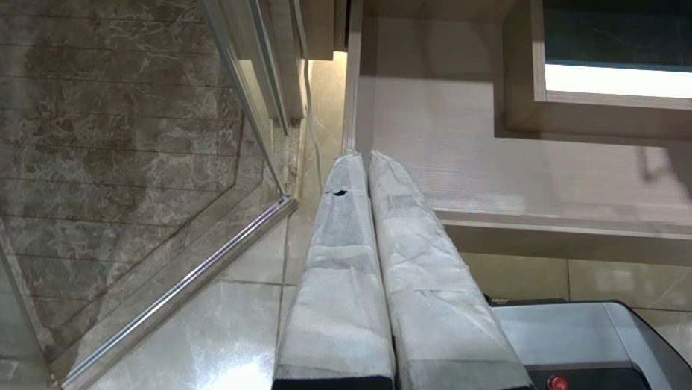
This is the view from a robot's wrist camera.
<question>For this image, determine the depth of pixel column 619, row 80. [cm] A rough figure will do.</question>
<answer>Around 83 centimeters</answer>
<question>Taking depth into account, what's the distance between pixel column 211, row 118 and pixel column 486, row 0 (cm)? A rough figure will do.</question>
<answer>Around 52 centimeters</answer>
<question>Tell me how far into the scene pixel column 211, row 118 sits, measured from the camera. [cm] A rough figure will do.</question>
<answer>Around 89 centimeters</answer>
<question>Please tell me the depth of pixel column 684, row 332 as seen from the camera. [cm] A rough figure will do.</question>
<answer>Around 96 centimeters</answer>
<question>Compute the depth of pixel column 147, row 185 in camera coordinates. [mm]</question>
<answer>Around 843 millimeters</answer>
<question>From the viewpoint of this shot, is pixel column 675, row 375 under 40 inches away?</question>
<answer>Yes</answer>
